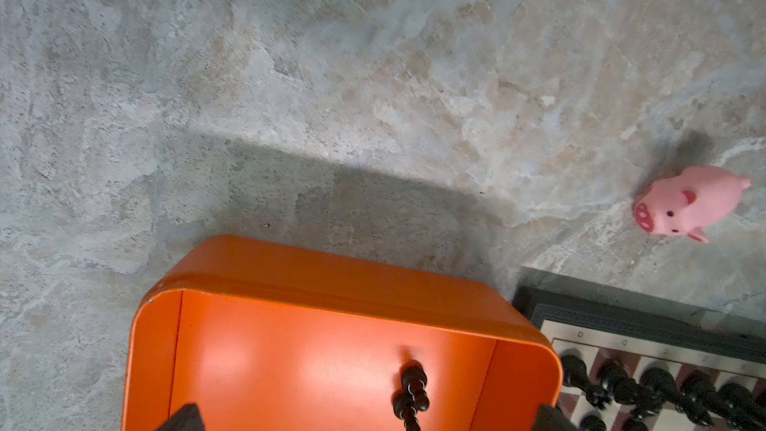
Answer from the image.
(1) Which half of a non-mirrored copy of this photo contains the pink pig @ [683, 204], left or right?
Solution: right
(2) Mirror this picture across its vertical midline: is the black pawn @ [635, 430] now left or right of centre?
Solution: left
